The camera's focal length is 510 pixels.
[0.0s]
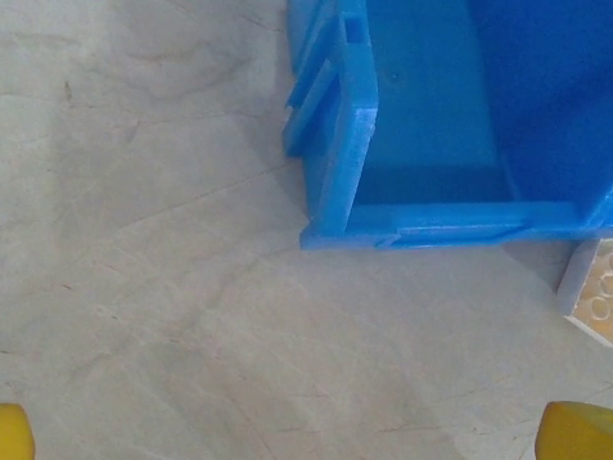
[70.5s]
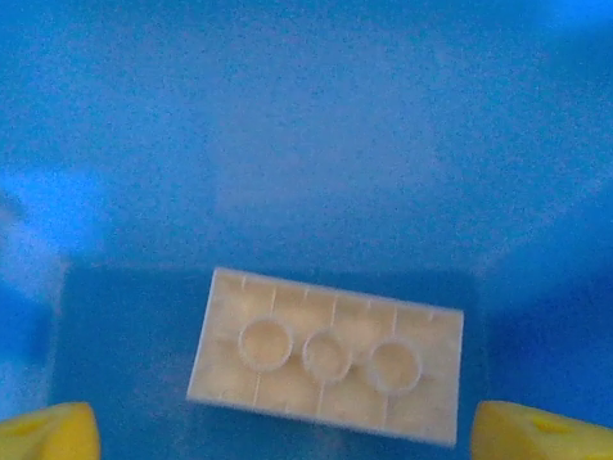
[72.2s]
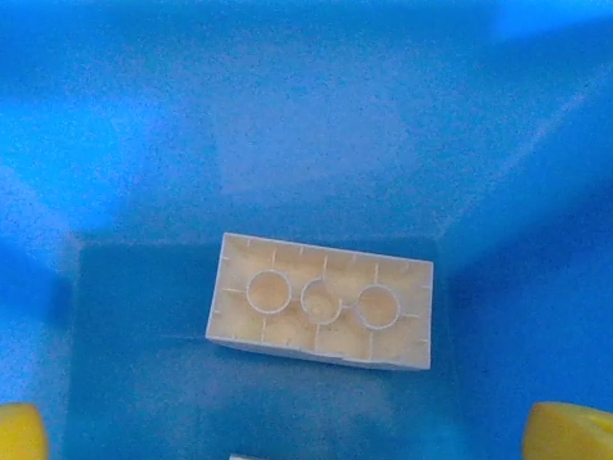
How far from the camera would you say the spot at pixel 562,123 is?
14.6 centimetres

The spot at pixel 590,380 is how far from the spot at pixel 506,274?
4.5 centimetres

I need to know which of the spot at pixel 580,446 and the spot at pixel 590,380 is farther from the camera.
the spot at pixel 590,380

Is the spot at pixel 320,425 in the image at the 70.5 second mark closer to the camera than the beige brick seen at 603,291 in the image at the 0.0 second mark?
yes

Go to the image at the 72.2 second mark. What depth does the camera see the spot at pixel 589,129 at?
13.9 centimetres

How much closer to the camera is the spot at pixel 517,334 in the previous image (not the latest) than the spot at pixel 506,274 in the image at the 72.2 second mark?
3.7 centimetres

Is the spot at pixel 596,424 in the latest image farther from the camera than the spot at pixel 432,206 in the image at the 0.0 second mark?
no

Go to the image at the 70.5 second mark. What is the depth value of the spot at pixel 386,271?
15.5 centimetres

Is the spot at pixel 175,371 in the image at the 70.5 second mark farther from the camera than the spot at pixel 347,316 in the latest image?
no

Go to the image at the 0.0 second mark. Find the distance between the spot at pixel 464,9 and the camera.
35.0 centimetres

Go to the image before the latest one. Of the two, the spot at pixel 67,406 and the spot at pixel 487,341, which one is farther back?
the spot at pixel 487,341

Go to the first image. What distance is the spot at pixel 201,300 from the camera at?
26.1 centimetres

